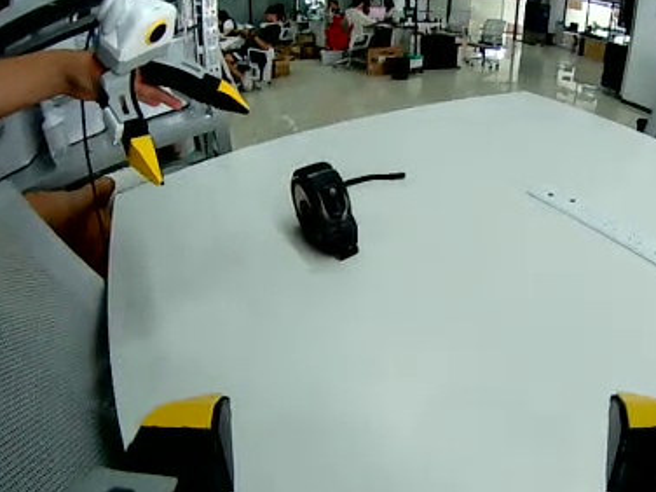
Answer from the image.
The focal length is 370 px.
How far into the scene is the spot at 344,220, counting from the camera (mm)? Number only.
396
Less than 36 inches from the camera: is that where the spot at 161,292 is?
yep
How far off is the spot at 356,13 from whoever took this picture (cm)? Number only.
449.4
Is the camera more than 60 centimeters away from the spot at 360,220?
nope
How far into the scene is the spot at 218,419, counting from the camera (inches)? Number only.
2.8
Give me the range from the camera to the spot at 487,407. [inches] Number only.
9.5
